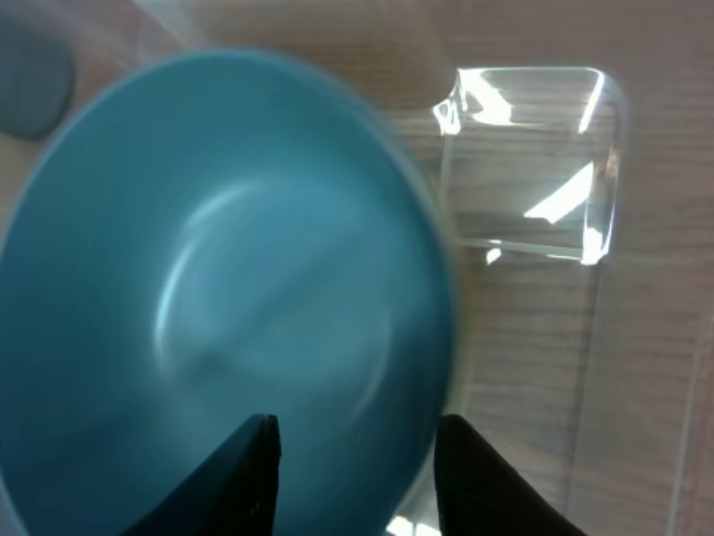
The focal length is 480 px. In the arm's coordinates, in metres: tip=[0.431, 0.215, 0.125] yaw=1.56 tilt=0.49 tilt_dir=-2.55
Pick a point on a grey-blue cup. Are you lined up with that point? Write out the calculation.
Grey-blue cup: at (225, 280)
Spot straight below the gripper: (420, 352)
Error right in the picture ≈ -0.091 m
Error up in the picture ≈ 0.024 m
Picture right, in the arm's axes = (cos(yaw), sin(yaw)) = (cos(1.56), sin(1.56)) = (0.011, 1.000)
Picture up, in the arm's axes = (-sin(yaw), cos(yaw)) = (-1.000, 0.011)
Move = error right × picture right + error up × picture up = -0.091 × (0.011, 1.000) + 0.024 × (-1.000, 0.011) = (-0.025, -0.091) m
Goal = tip + move = (0.431, 0.215) + (-0.025, -0.091) = (0.406, 0.124) m
Length of the move = √((-0.025)² + (-0.091)²) = 0.094 m
Lined up (within 0.02 m)? 0.094 ≥ 0.02, so no
